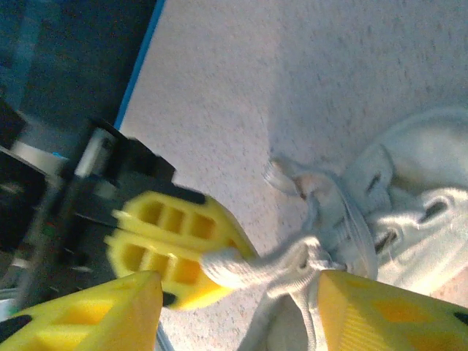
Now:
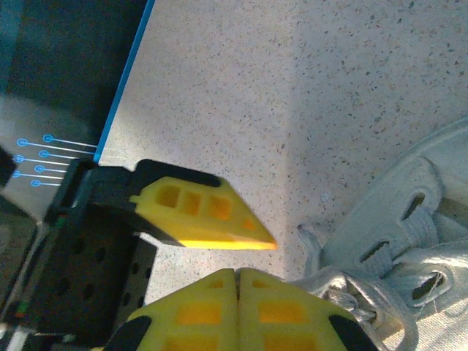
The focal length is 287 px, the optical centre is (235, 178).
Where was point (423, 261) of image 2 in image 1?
[380, 222]
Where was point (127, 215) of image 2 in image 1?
moved
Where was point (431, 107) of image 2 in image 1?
[389, 109]
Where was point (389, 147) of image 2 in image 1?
[359, 143]
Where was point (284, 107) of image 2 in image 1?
[272, 117]
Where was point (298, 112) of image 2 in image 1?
[285, 119]
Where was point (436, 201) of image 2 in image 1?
[389, 177]
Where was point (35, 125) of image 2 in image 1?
[45, 144]
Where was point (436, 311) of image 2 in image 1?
[391, 259]
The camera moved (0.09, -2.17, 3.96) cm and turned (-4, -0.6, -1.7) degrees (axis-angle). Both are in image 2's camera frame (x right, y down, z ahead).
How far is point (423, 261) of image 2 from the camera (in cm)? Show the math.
Match in image 1: (380, 222)
Lens distortion: small
Without the rotation = (380, 222) rotated by (4, 0.6, 1.7) degrees = (381, 206)
Shift in y = 206 − 261 = -55 px
Pixels from centre = 206 − 178 = 28 px
Depth = (focal length × move down − pixels from centre × move ahead) / shift = (287 × (-2.17) − 28 × 3.96) / (-55) = (-622.79 − 110.88) / (-55) = -733.67 / (-55) = 13.3 cm
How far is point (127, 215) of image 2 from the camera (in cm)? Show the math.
Match in image 1: it moved, so can't triangulate
Depth ≈ 13.0 cm
